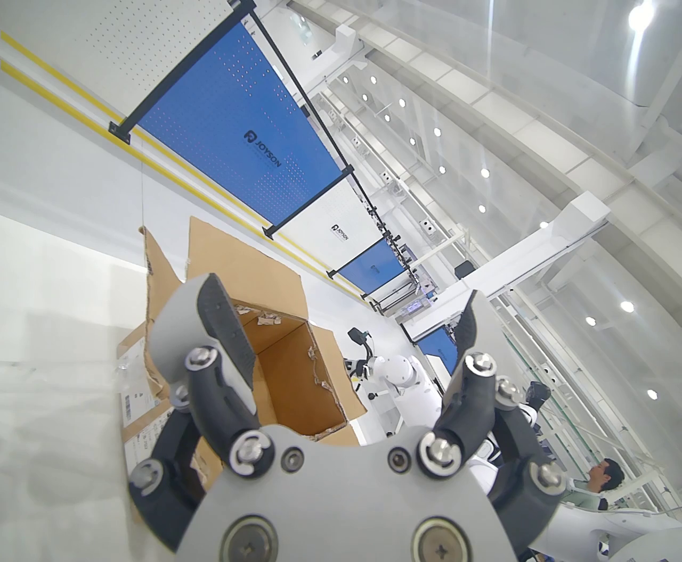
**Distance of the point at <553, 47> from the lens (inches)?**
214.8

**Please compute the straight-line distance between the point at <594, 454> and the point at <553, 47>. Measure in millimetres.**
11127

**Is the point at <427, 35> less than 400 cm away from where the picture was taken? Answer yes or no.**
No.

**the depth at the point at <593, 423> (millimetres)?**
6961

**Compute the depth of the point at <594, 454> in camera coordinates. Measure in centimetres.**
674.6

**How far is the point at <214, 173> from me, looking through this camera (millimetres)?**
2086

